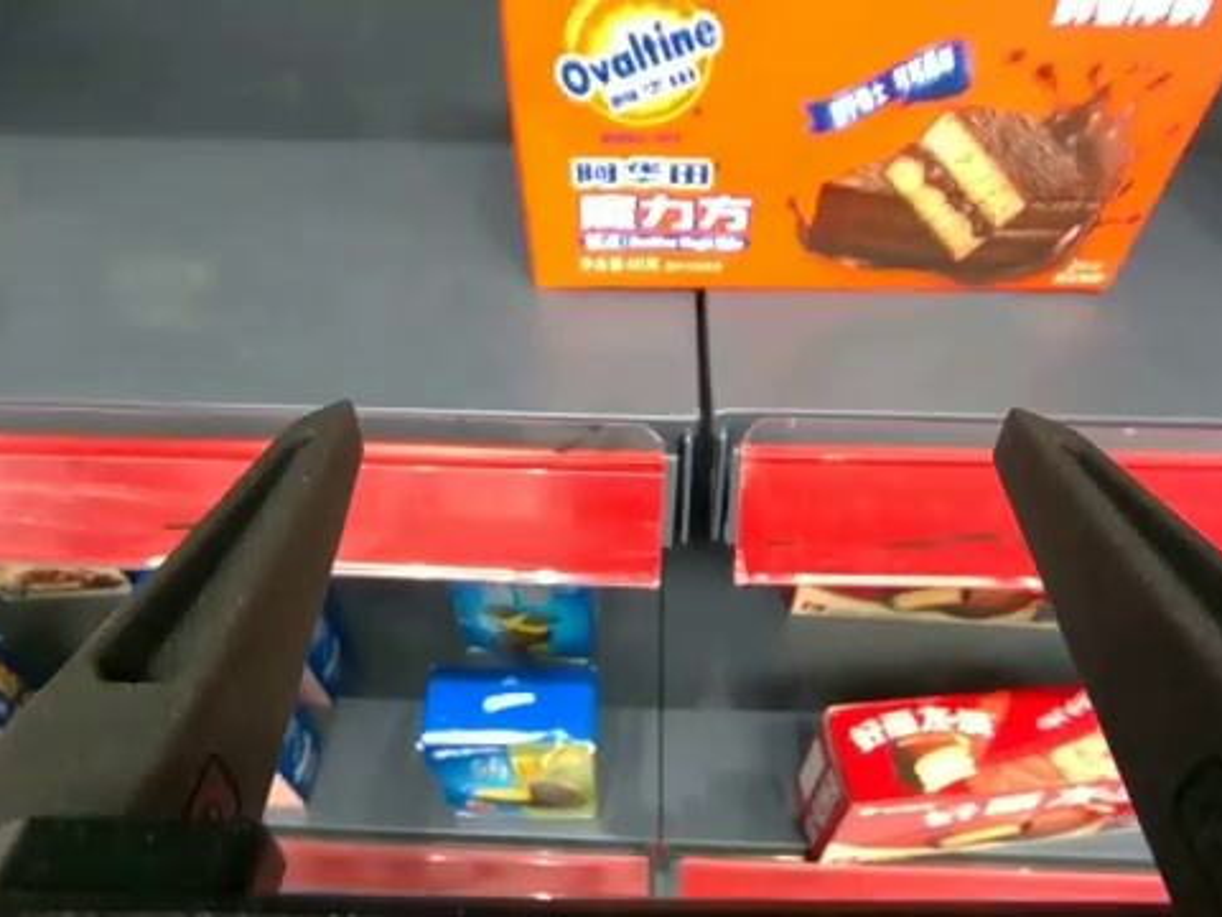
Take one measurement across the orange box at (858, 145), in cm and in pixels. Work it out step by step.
Physical span ≈ 19.0 cm
Endpoints: (518, 145), (1185, 145)
Span in pixels = 1185 - 518 = 667 px
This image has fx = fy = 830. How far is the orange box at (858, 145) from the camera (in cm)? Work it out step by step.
Depth = focal length × physical span / span in pixels = 830 × 19.0 / 667 = 23.6 cm
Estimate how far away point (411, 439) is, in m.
0.24
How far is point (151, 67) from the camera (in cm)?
36.8
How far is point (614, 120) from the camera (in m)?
0.23
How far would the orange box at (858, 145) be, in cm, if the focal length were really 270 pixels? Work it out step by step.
Depth = focal length × physical span / span in pixels = 270 × 19.0 / 667 = 7.7 cm
